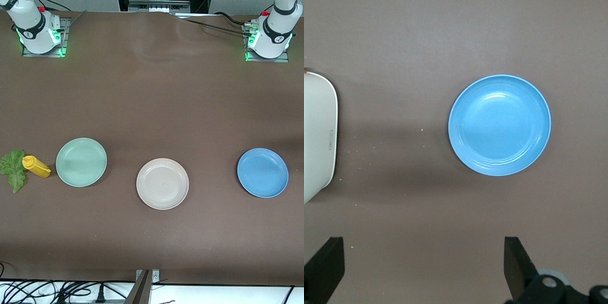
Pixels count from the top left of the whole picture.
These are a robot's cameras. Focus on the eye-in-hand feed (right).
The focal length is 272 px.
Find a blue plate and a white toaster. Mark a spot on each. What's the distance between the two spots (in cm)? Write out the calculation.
Blue plate: pixel (499, 125), depth ≈ 54.0 cm
White toaster: pixel (307, 143), depth ≈ 40.6 cm
Gap across the image ≈ 31.8 cm
Depth gap = 54.0 − 40.6 = 13.4 cm
Total distance = √(gap across the image² + depth gap²) = √(31.8² + 13.4²) = 34.5 cm
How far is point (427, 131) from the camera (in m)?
0.545
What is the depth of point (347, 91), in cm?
52.4
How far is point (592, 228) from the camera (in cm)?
60.1
